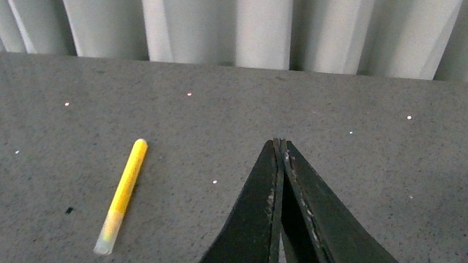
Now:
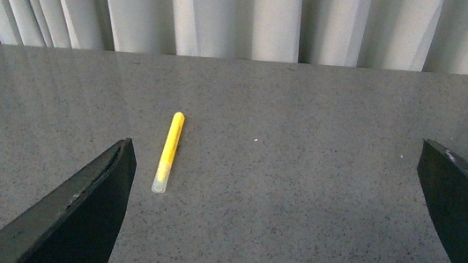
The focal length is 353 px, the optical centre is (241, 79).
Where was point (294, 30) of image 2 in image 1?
[284, 33]
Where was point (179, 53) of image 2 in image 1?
[151, 58]
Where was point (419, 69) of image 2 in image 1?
[431, 77]
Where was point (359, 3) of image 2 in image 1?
[360, 2]
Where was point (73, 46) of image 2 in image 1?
[28, 50]
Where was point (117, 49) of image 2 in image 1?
[80, 54]
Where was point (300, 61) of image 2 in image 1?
[292, 66]
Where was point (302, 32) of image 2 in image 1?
[294, 35]
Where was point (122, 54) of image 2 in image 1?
[85, 59]
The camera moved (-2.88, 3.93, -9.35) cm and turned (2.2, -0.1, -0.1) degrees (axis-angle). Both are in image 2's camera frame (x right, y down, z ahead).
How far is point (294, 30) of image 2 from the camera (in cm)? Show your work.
In image 1: (284, 33)
Lens distortion: small
Without the rotation = (284, 33) rotated by (-2.2, 0.1, 0.1) degrees = (285, 47)
Shift in y = 47 − 30 = 17 px
Pixels from centre = 47 − 79 = -32 px
Depth = (focal length × move down − pixels from centre × move ahead) / shift = (353 × 3.93 − (-32) × (-9.35)) / 17 = (1387.29 − 299.2) / 17 = 1088.09 / 17 = 64.0 cm
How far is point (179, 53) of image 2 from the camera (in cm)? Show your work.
In image 1: (151, 58)
Lens distortion: small
Without the rotation = (151, 58) rotated by (-2.2, 0.1, 0.1) degrees = (152, 71)
Shift in x = 152 − 179 = -27 px
Pixels from centre = 152 − 241 = -89 px
Depth = (focal length × move right − pixels from centre × move ahead) / shift = (353 × (-2.88) − (-89) × (-9.35)) / (-27) = (-1016.64 − 832.15) / (-27) = -1848.79 / (-27) = 68.5 cm
